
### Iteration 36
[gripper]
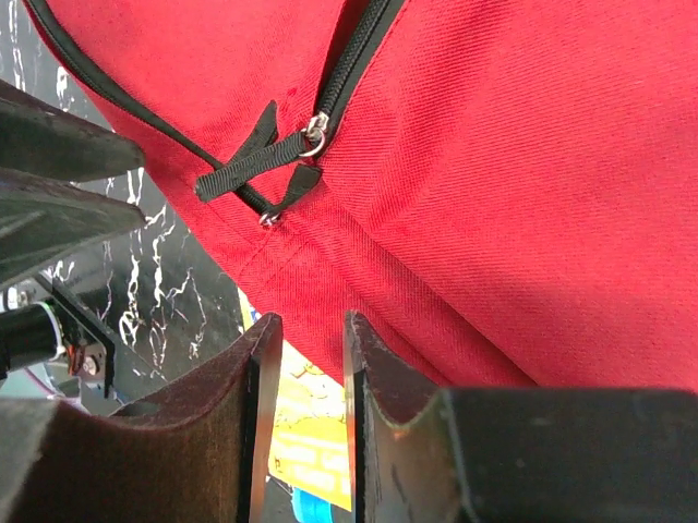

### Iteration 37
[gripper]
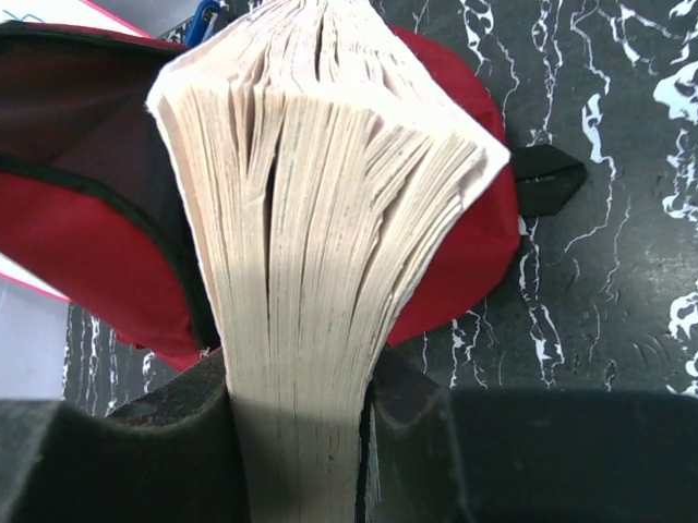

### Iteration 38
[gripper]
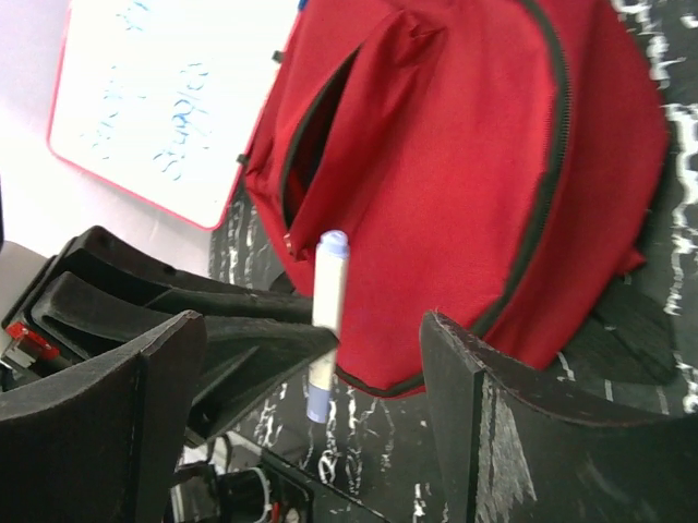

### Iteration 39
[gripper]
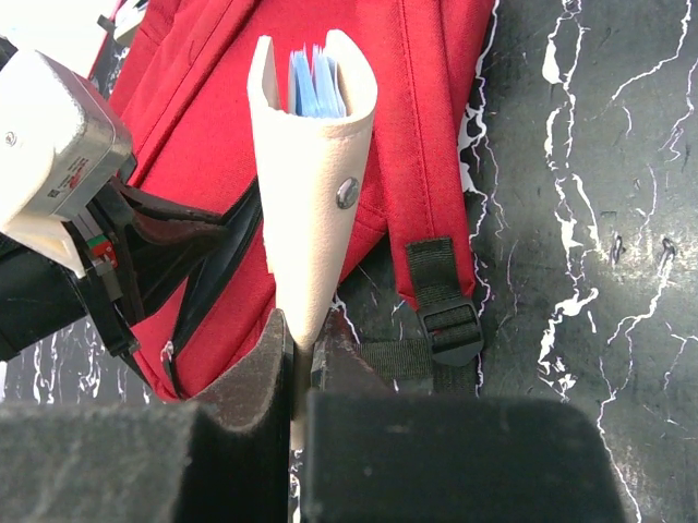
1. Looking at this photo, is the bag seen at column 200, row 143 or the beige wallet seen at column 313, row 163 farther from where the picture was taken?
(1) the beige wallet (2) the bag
2
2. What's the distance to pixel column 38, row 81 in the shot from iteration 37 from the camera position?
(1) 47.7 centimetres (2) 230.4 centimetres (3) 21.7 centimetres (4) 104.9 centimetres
3
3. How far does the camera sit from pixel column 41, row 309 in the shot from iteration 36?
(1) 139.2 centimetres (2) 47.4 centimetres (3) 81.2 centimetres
2
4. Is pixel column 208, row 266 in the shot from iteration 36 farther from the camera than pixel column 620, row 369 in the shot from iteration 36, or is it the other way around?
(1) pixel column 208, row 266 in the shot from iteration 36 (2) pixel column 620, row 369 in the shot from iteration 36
1
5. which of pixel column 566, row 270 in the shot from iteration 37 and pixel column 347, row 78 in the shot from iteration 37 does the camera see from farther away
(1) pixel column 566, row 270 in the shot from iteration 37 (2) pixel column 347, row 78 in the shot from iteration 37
1
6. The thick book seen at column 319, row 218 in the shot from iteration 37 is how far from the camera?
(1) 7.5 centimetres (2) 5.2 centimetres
1
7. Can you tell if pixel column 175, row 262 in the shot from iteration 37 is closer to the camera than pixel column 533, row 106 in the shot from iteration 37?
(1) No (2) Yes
2
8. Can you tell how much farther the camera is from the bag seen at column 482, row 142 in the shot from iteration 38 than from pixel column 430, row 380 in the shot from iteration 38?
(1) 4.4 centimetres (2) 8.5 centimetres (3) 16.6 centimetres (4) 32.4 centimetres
3
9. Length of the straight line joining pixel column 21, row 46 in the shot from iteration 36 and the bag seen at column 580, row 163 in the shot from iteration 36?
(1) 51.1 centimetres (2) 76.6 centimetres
1
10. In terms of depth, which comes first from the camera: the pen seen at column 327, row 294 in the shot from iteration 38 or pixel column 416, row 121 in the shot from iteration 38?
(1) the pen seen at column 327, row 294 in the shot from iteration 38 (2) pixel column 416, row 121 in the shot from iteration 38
1
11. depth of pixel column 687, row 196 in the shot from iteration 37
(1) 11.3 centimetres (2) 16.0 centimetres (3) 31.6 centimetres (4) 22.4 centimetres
3
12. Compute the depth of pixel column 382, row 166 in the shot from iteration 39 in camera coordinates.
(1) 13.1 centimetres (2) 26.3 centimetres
2
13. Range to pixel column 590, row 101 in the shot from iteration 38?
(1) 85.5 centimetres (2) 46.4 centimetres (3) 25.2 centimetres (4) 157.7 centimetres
3
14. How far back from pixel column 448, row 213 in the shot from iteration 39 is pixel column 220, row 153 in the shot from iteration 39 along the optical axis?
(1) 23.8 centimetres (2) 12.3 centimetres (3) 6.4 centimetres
3
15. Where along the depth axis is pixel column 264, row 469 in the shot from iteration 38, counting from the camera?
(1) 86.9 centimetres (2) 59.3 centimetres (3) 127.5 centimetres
2
